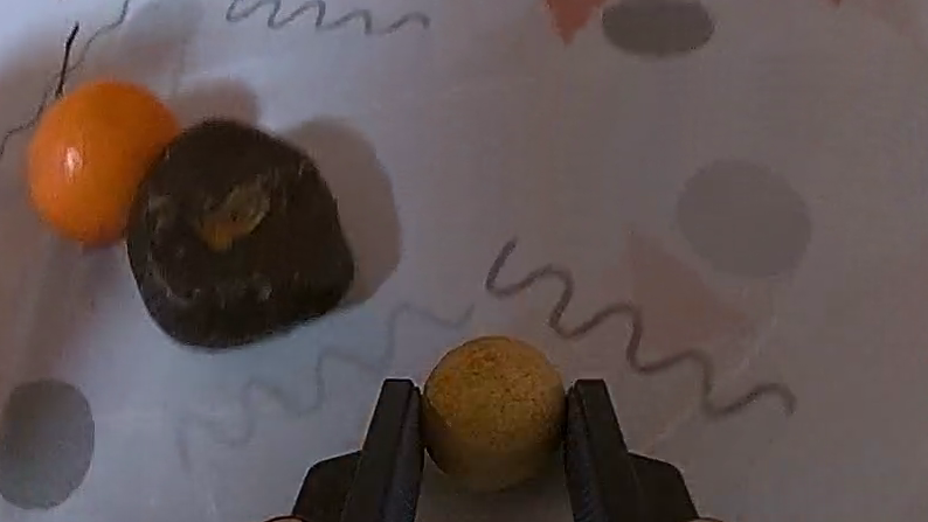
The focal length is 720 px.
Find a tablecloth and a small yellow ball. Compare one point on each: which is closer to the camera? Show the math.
Tablecloth: at (859, 48), depth ~ 18.1 cm
Small yellow ball: at (493, 412), depth ~ 11.2 cm
Comparison: 11.2 < 18.1
Answer: small yellow ball
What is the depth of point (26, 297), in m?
0.16
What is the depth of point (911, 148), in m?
0.16
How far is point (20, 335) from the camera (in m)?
0.15
